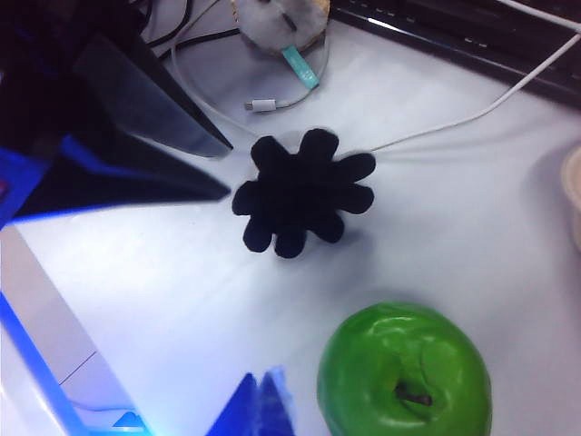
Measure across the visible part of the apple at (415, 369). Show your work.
Physical size: about 7.4 cm
Opposite edges: (319, 369), (486, 369)
Size in pixels = 486 - 319 = 167 px
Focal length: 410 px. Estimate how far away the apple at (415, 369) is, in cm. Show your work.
Distance = focal length * physical size / size in pixels = 410 * 7.4 / 167 = 18.2 cm
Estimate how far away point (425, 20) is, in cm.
29.5
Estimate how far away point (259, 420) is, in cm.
7.8
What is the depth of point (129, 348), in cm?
27.6
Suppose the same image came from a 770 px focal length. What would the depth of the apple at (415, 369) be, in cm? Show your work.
Distance = focal length * physical size / size in pixels = 770 * 7.4 / 167 = 34.1 cm
